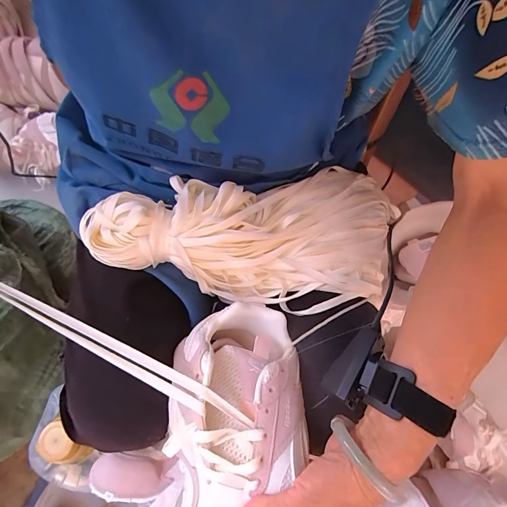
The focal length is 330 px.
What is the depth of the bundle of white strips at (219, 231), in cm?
36.8
